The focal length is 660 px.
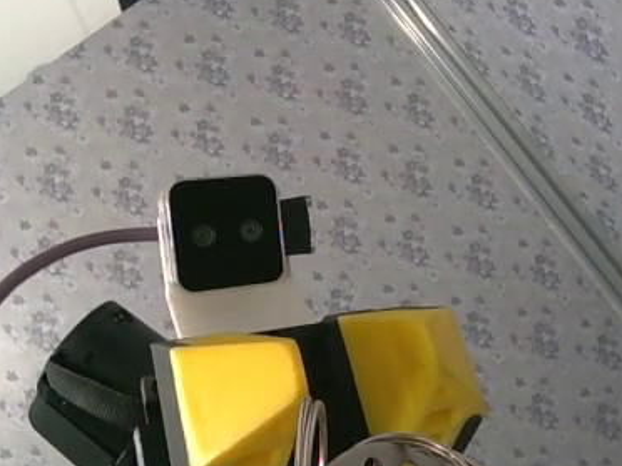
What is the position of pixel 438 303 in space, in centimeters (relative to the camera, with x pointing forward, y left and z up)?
(80.8, -15.8, -8.7)

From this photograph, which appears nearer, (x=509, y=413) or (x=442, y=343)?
(x=442, y=343)

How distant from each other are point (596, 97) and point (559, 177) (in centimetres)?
15.5

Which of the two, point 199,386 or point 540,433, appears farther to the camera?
point 540,433

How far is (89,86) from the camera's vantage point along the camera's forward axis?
785 millimetres

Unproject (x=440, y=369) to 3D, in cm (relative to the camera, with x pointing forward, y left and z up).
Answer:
(16.7, -3.3, -3.5)

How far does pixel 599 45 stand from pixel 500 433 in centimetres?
45.5

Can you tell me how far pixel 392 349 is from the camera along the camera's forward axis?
0.186 meters

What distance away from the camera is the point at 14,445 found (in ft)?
2.346

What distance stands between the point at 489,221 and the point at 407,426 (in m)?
0.687

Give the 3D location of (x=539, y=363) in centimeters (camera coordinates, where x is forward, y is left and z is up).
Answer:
(81.5, -28.5, -16.4)

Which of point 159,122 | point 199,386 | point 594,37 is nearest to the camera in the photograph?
point 199,386

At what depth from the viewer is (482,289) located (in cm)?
81.8

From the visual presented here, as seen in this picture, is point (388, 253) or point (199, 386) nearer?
point (199, 386)

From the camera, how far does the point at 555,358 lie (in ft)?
2.685

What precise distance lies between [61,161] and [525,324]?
23.67 inches

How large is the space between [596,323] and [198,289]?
72.5 cm

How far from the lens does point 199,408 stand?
15.6 cm

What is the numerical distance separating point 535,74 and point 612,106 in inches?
3.97

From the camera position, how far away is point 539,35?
0.697 metres

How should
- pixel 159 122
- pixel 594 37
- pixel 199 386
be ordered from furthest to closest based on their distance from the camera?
pixel 159 122
pixel 594 37
pixel 199 386

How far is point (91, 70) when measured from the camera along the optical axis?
78.8 cm

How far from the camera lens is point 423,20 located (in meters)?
0.829
